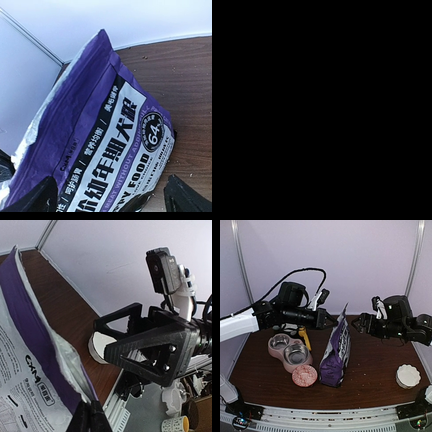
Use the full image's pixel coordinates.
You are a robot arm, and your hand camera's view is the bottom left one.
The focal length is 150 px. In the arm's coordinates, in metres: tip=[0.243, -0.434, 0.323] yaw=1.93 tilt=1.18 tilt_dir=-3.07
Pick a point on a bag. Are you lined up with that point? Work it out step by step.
Bag: pixel (9, 352)
Going straight down, the gripper lands at: (66, 411)
Gap right in the picture ≈ -0.059 m
Gap up in the picture ≈ 0.051 m
Picture right, in the arm's axes = (cos(yaw), sin(yaw)) = (cos(1.93), sin(1.93)) = (-0.352, 0.936)
Picture up, in the arm's axes = (-sin(yaw), cos(yaw)) = (-0.936, -0.352)
Move = gap right × picture right + gap up × picture up = -0.059 × (-0.352, 0.936) + 0.051 × (-0.936, -0.352) = (-0.027, -0.073) m
New position = tip + move = (0.243, -0.434) + (-0.027, -0.073) = (0.216, -0.507) m
Length of the move = √((-0.027)² + (-0.073)²) = 0.078 m
Lined up (within 0.02 m)? 0.078 ≥ 0.02, so no
